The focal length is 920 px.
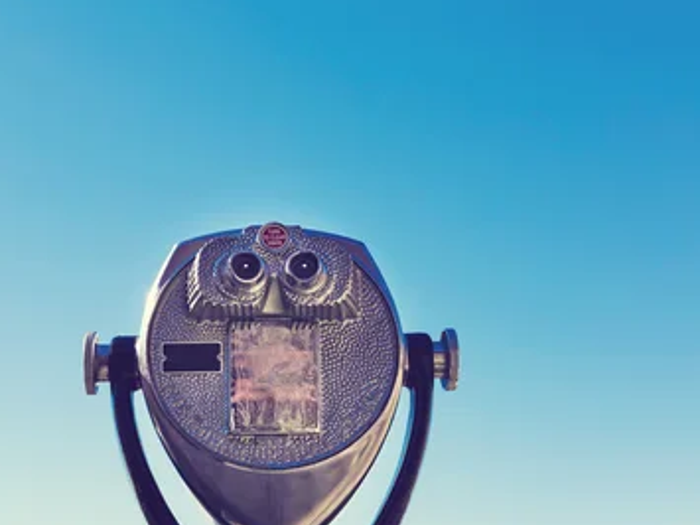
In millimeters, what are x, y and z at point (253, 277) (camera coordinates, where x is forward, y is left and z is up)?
(1064, 113, -18)

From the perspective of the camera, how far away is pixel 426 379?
1.14m

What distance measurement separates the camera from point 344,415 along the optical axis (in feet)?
3.53

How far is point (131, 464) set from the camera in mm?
1060

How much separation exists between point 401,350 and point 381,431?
0.10 metres

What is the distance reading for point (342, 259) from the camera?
3.66ft

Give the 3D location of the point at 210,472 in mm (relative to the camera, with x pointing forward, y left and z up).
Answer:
(1044, 162, -244)

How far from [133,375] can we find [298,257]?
0.25 meters

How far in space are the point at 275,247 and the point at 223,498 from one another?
301 mm

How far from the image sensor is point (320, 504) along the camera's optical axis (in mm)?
1060

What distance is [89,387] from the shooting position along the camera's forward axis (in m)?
1.09

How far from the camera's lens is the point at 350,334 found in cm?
110

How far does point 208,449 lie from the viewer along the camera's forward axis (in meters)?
1.04

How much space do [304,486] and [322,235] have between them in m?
0.30

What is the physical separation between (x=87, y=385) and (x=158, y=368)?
0.34 ft

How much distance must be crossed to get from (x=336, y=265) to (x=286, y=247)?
0.21ft

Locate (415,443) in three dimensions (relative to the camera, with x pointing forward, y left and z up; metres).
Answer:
(1.13, -0.08, -0.22)

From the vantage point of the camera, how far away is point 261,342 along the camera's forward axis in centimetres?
108
